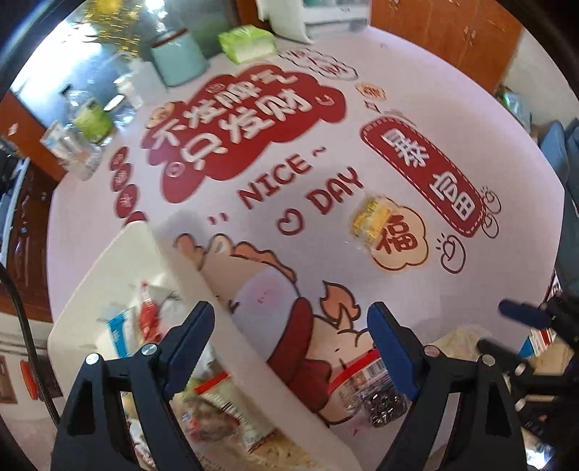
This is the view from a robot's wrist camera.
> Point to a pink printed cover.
column 416, row 119
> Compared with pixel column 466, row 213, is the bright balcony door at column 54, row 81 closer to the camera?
Bright balcony door not visible
